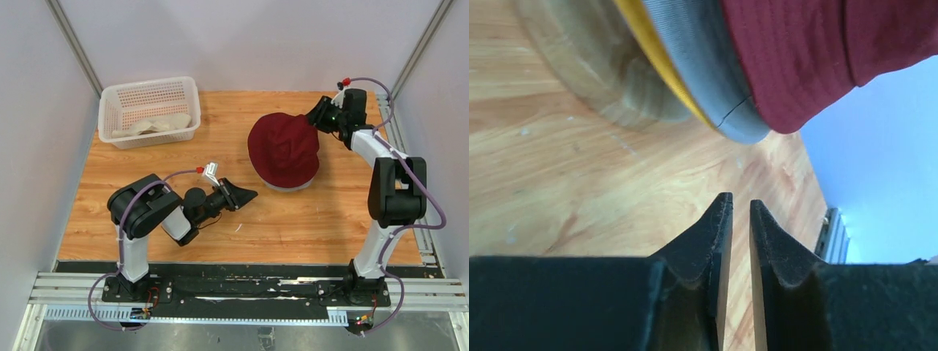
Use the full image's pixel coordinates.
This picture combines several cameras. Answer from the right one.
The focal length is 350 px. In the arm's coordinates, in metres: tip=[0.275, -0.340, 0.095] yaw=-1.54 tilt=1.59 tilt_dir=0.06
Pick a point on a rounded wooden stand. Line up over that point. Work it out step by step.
Rounded wooden stand: at (589, 62)
Where the gripper would land: (602, 251)
Gap right in the image ≈ -0.062 m
Gap up in the image ≈ 0.077 m
Image right, in the arm's axes = (cos(yaw), sin(yaw)) = (cos(-1.54), sin(-1.54)) = (0.031, -1.000)
Image up, in the arm's axes = (-sin(yaw), cos(yaw)) = (1.000, 0.031)
Move = gap right × image right + gap up × image up = -0.062 × (0.031, -1.000) + 0.077 × (1.000, 0.031) = (0.075, 0.064) m
New position = tip + move = (0.275, -0.340) + (0.075, 0.064) = (0.350, -0.276) m
Length of the move = √(0.075² + 0.064²) = 0.099 m
Lined up before the move (within 0.02 m)? 0.099 ≥ 0.02, so no
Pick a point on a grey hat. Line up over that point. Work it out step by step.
Grey hat: at (692, 46)
Where the gripper would land: (602, 251)
Gap right in the image ≈ -0.053 m, ignoring height (the point only appears right of the landing spot because of the viewpoint)
Gap up in the image ≈ 0.047 m
Image right, in the arm's axes = (cos(yaw), sin(yaw)) = (cos(-1.54), sin(-1.54)) = (0.031, -1.000)
Image up, in the arm's axes = (-sin(yaw), cos(yaw)) = (1.000, 0.031)
Move = gap right × image right + gap up × image up = -0.053 × (0.031, -1.000) + 0.047 × (1.000, 0.031) = (0.045, 0.054) m
New position = tip + move = (0.275, -0.340) + (0.045, 0.054) = (0.320, -0.286) m
Length of the move = √(0.045² + 0.054²) = 0.070 m
Lined up before the move (within 0.02 m)? 0.070 ≥ 0.02, so no
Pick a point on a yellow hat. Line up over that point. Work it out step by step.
Yellow hat: at (636, 23)
Where the gripper would land: (602, 251)
Gap right in the image ≈ -0.072 m, ignoring height (the point only appears right of the landing spot because of the viewpoint)
Gap up in the image ≈ 0.047 m
Image right, in the arm's axes = (cos(yaw), sin(yaw)) = (cos(-1.54), sin(-1.54)) = (0.031, -1.000)
Image up, in the arm's axes = (-sin(yaw), cos(yaw)) = (1.000, 0.031)
Move = gap right × image right + gap up × image up = -0.072 × (0.031, -1.000) + 0.047 × (1.000, 0.031) = (0.045, 0.073) m
New position = tip + move = (0.275, -0.340) + (0.045, 0.073) = (0.320, -0.267) m
Length of the move = √(0.045² + 0.073²) = 0.086 m
Lined up before the move (within 0.02 m)? 0.086 ≥ 0.02, so no
